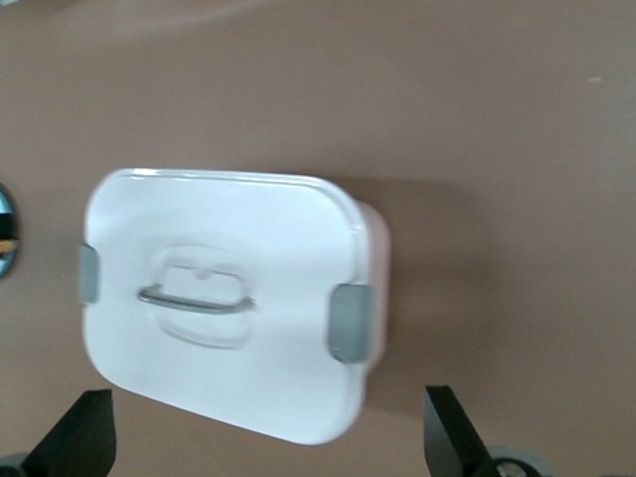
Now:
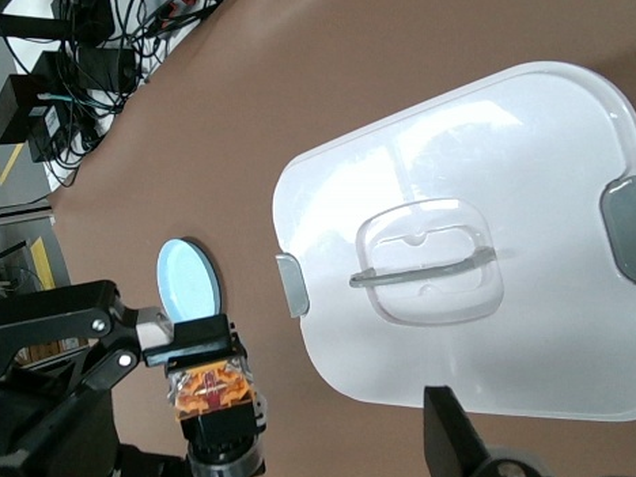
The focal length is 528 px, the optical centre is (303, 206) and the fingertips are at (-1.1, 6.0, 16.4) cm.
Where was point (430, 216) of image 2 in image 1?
[217, 260]
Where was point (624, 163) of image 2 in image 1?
[353, 274]
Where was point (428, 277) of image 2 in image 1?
[198, 310]
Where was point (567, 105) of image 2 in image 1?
[327, 221]
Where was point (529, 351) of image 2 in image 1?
[253, 381]
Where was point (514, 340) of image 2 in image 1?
[246, 371]
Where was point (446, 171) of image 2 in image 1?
[237, 232]
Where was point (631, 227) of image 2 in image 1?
[341, 320]
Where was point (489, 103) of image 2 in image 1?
[279, 196]
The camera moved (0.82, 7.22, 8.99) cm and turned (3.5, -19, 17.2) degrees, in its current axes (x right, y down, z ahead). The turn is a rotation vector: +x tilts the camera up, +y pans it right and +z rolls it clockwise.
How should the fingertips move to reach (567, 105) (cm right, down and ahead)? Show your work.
Same point in image 1: (327, 221)
Lens distortion: small
With the camera's turn undone = (327, 221) rotated by (-3.5, 19, -17.2) degrees = (519, 219)
Parallax in y = 219 - 105 = 114 px
Pixels from centre = 219 - 206 = 13 px
Depth = (focal length · move down - pixels from centre · move ahead) / parallax = (528 · 7.22 - 13 · 8.99) / 114 = (3812.16 - 116.87) / 114 = 3695.29 / 114 = 32.4 cm
Right of the camera = (x - centre x) · depth / focal length = (567 - 303) · 32.4 / 528 = 16.2 cm
Down from the camera = (y - centre y) · depth / focal length = (105 - 206) · 32.4 / 528 = -6.2 cm
From the fingertips = (right, down, depth) - fingertips = (16.2, -6.2, 32.4) - (-1.1, 6.0, 16.4) = (17.3, -12.2, 16.0) cm
Between the fingers? no
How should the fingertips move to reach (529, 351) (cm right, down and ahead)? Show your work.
Same point in image 1: (253, 381)
Lens distortion: small
With the camera's turn undone = (253, 381) rotated by (-3.5, 19, -17.2) degrees = (493, 406)
Parallax in y = 406 - 351 = 55 px
Pixels from centre = 406 - 206 = 200 px
Depth = (focal length · move down - pixels from centre · move ahead) / parallax = (528 · 7.22 - 200 · 8.99) / 55 = (3812.16 - 1798) / 55 = 2014.16 / 55 = 36.6 cm
Right of the camera ≈ 15.8 cm
Down from the camera ≈ 10.1 cm
From the fingertips = (right, down, depth) - fingertips = (15.8, 10.1, 36.6) - (-1.1, 6.0, 16.4) = (16.9, 4.1, 20.2) cm
Between the fingers? no
